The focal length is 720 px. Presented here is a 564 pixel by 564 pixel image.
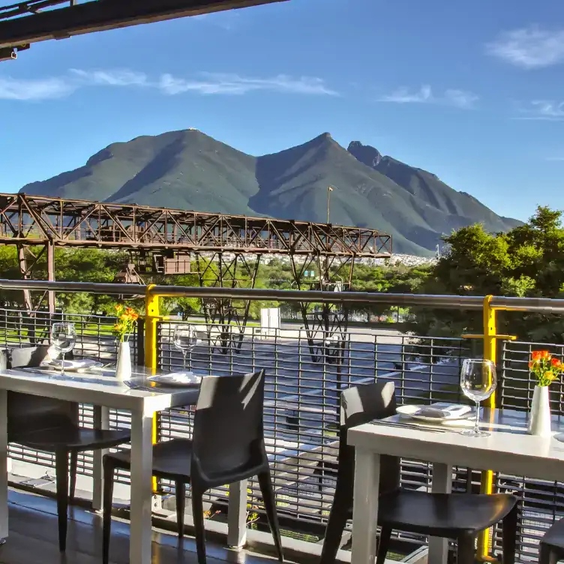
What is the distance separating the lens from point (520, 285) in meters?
21.5

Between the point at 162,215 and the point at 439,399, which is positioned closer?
the point at 439,399

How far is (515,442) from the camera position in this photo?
82.0 inches

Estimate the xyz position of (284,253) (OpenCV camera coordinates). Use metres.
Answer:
(0.13, -1.43, 35.72)

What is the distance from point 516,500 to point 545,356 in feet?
1.91

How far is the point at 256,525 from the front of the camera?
4387mm

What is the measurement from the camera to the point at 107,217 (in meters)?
27.5

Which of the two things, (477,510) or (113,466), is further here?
(113,466)

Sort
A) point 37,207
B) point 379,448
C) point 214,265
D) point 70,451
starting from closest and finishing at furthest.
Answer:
point 379,448
point 70,451
point 37,207
point 214,265

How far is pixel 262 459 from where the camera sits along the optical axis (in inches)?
122

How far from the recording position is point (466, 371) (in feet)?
7.41

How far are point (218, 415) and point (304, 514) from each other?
3.33 feet

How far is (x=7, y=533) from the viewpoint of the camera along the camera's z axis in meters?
3.59

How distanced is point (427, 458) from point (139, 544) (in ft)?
4.91

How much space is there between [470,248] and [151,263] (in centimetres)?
1648

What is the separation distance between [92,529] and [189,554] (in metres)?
0.62

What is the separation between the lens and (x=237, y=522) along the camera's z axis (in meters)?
3.47

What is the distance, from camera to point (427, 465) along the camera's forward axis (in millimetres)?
3215

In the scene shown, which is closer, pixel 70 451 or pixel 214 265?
pixel 70 451

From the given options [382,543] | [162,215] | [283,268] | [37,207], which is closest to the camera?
[382,543]

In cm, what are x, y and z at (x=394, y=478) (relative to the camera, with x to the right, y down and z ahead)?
(43, 75, 273)

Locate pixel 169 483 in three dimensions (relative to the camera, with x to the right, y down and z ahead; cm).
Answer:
(-64, 115, 411)

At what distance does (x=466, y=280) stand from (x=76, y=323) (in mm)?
20829
